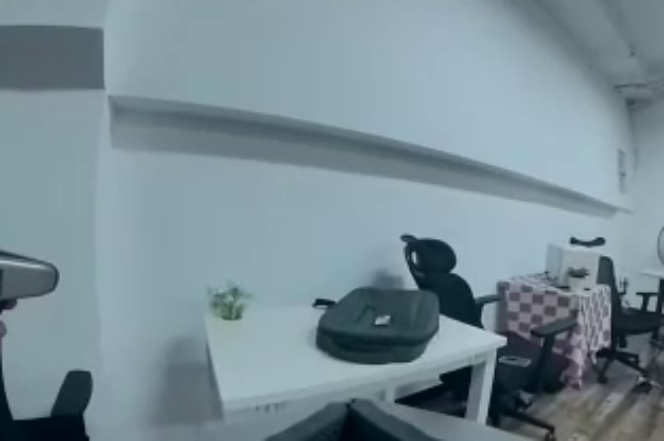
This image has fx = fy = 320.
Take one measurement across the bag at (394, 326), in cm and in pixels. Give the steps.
Actual span ≈ 31.3 cm
Edges: (319, 326), (438, 326)
Span in the image = 438 − 319 = 119 px
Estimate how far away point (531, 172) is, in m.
2.070
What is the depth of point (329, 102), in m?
1.245
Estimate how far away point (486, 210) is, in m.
2.029
